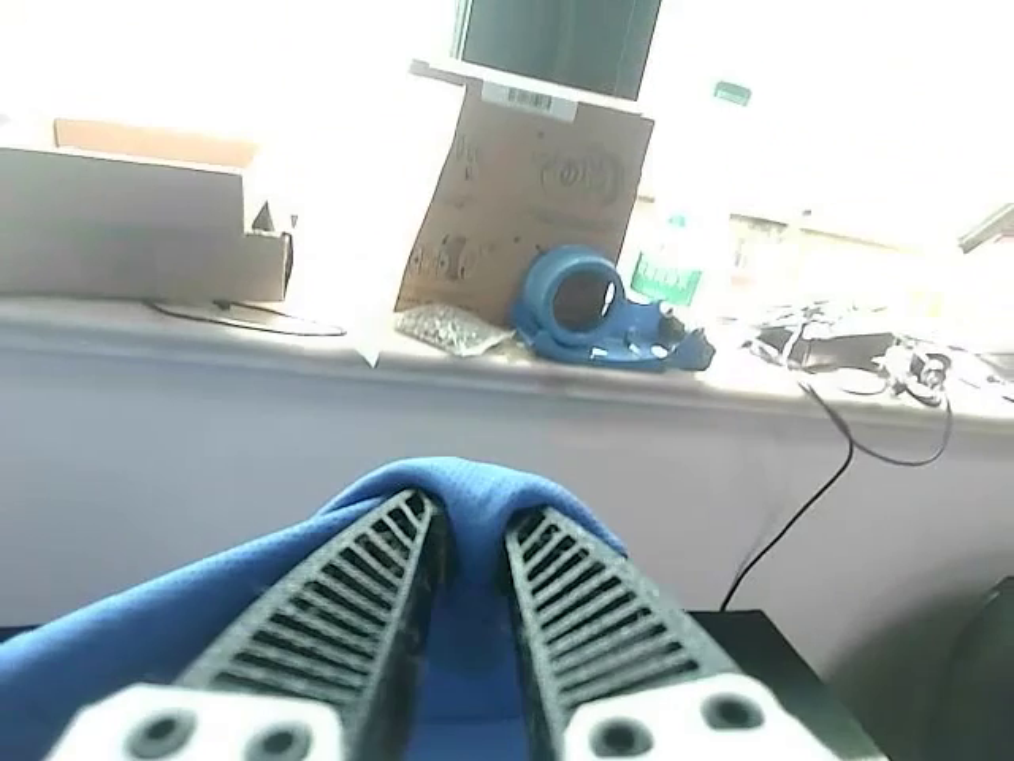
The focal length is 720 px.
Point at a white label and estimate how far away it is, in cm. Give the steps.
Position in the image: (518, 99)
Edges: (481, 89), (575, 112)
Apparent span = √((575 − 481)² + (112 − 89)²) = 97 px
True span ≈ 7.8 cm
Distance = focal length × true span / apparent span = 720 × 7.8 / 97 = 57.9 cm
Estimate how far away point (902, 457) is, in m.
0.713
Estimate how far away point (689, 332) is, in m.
0.615
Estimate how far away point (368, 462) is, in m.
0.568
